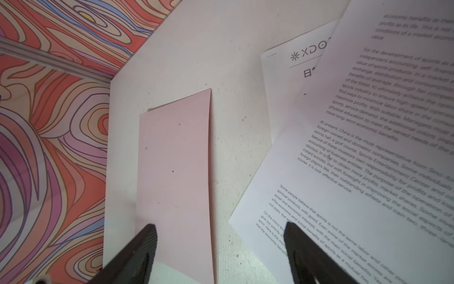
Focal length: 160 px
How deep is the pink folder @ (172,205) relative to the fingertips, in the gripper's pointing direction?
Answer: Approx. 17.4 centimetres.
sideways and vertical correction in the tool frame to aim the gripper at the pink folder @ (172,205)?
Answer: Left: 9.1 centimetres; down: 16.6 centimetres.
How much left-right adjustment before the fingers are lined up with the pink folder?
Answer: Left: 9.1 centimetres.
